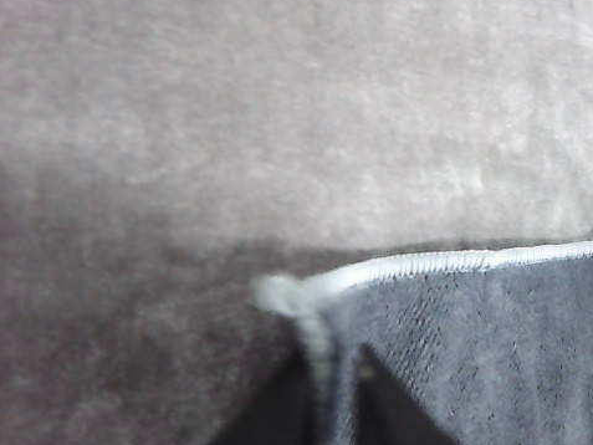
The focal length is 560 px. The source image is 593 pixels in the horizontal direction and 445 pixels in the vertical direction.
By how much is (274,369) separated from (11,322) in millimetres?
56

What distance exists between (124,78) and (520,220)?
0.151 meters

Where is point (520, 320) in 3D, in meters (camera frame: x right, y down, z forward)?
(0.081, 0.035, 0.199)

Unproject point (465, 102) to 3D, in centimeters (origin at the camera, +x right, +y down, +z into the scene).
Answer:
(5.8, -4.1, 19.2)

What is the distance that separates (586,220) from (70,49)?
8.59 inches

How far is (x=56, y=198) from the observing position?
10.6cm

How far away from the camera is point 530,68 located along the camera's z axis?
22.3 cm

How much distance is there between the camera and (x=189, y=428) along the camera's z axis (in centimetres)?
11.7

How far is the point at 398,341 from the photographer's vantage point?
0.516ft

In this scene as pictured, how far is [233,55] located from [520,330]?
139 millimetres

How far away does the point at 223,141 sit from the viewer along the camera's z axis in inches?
5.09

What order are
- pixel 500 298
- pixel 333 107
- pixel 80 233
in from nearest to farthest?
1. pixel 80 233
2. pixel 333 107
3. pixel 500 298

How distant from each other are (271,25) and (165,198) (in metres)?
0.053

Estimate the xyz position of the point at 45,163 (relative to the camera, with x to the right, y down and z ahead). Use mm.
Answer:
(-45, -11, 106)

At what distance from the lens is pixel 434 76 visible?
0.182 meters

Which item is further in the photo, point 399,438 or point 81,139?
point 81,139

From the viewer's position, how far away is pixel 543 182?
0.727 feet

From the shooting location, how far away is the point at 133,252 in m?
0.114

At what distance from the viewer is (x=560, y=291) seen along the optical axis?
0.721ft

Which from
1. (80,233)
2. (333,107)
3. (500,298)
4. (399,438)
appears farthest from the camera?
(500,298)

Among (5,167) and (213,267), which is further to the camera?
(213,267)

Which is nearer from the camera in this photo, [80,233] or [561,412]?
[80,233]
